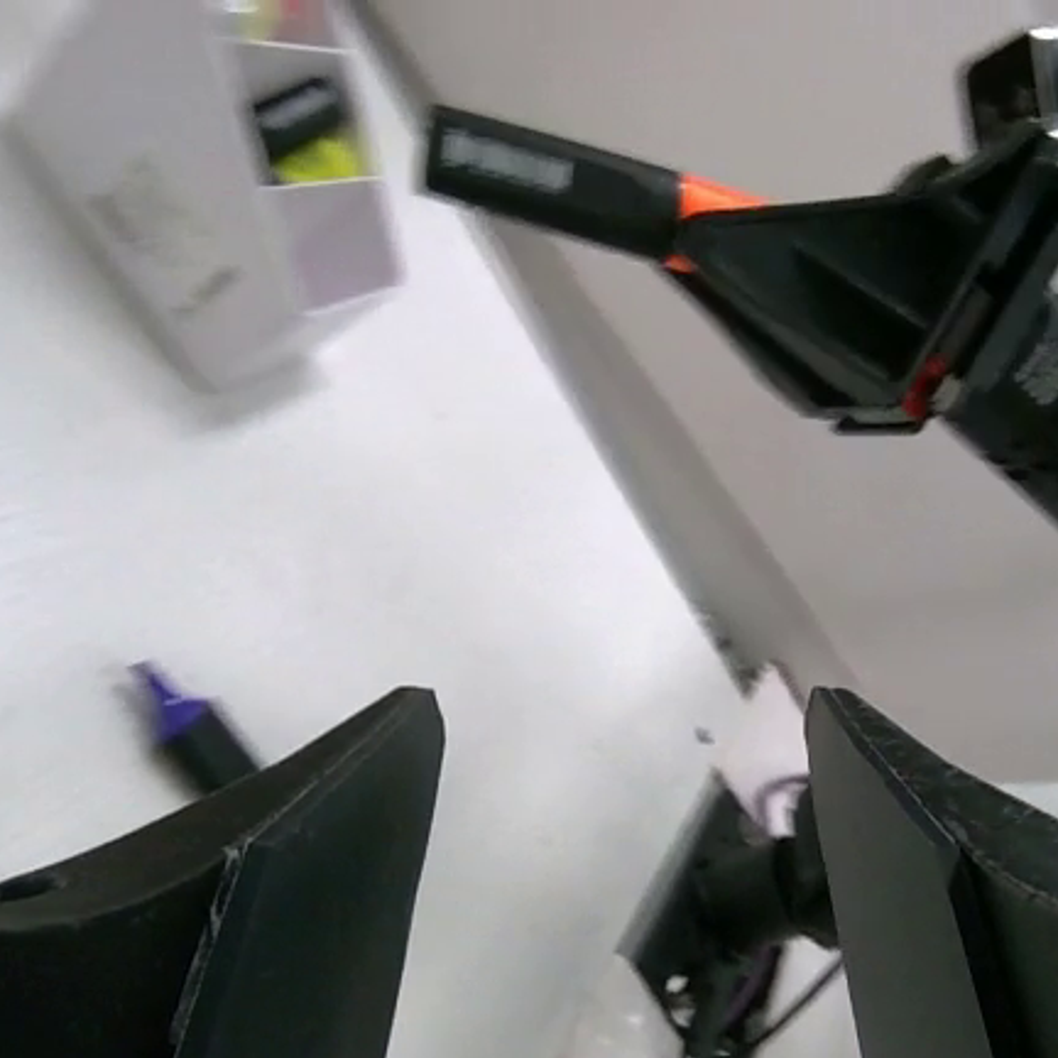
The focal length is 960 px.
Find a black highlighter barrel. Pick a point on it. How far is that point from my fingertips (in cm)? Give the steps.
Where the fingertips would meet: at (620, 706), depth ≈ 14.9 cm
Black highlighter barrel: at (508, 170), depth ≈ 25.6 cm
Ahead = object depth − fingertip depth = 25.6 − 14.9 = 10.7 cm
Right of the fingertips ≈ -3.4 cm
Down from the fingertips ≈ -13.2 cm
Straight-line distance = √(ahead² + right² + down²) = √(10.7² + (-3.4)² + (-13.2)²) = 17.3 cm
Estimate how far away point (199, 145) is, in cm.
38.2
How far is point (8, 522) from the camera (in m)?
0.34
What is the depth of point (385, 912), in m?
0.12
